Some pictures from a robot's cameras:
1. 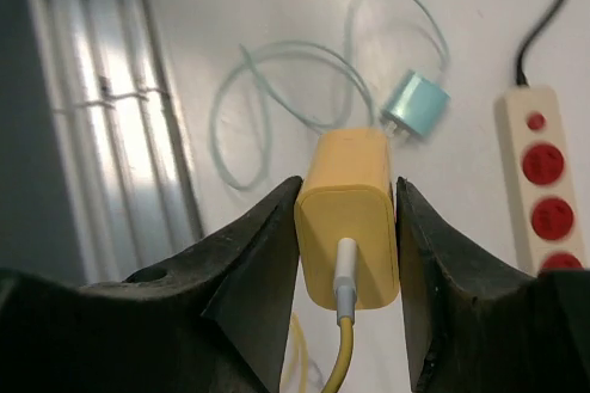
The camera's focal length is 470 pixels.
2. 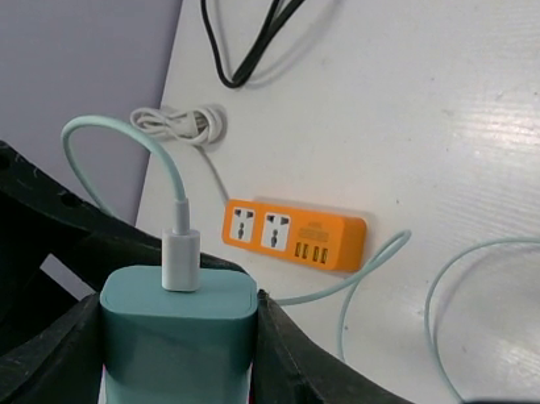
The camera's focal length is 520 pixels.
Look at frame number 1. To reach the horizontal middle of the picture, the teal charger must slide left.
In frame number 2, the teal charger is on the left.
